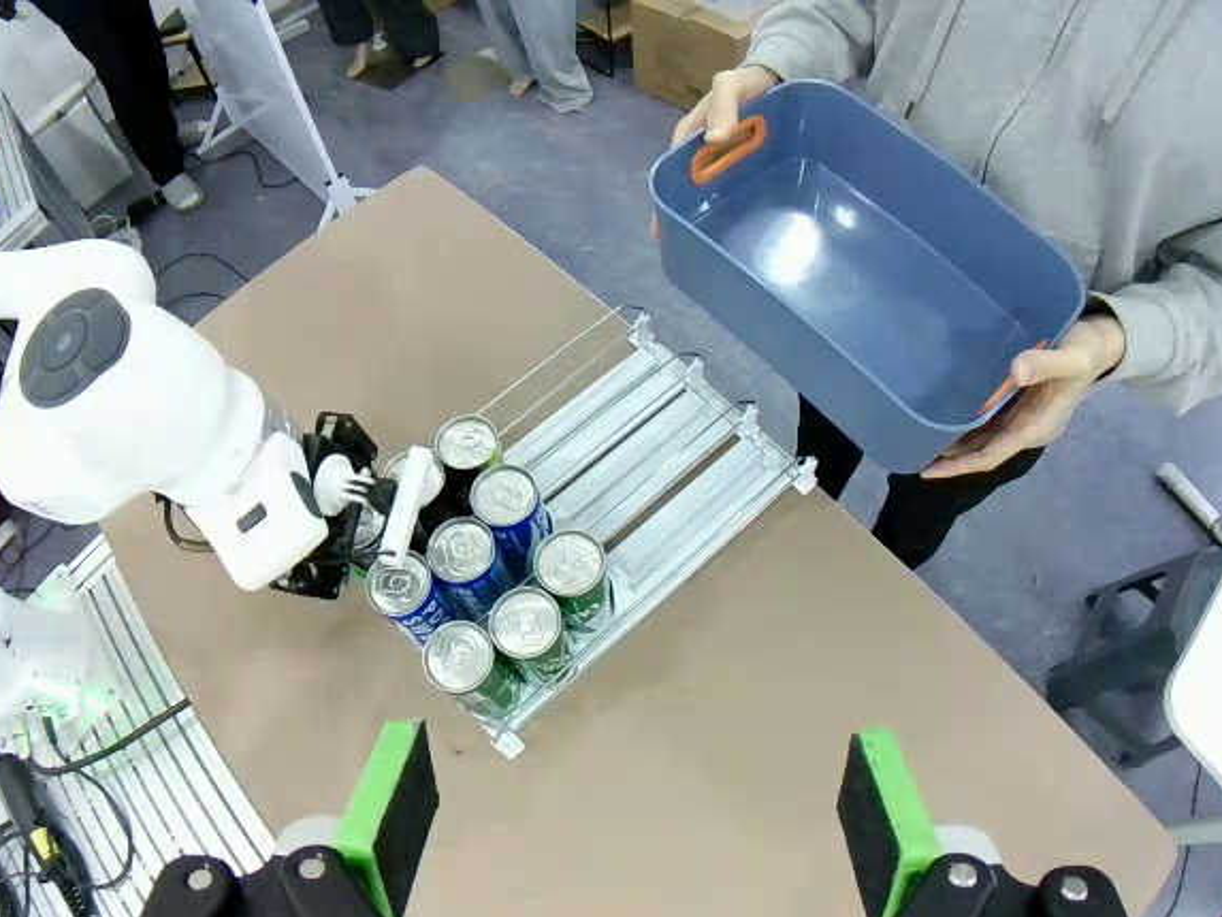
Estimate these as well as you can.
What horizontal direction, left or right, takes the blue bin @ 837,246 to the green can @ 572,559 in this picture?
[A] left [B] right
A
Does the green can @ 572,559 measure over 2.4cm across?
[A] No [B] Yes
B
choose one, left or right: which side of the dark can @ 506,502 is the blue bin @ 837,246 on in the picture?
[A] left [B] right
B
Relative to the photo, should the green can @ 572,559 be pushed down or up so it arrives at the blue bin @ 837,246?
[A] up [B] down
A
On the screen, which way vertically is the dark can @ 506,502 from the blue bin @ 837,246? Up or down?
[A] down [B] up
A
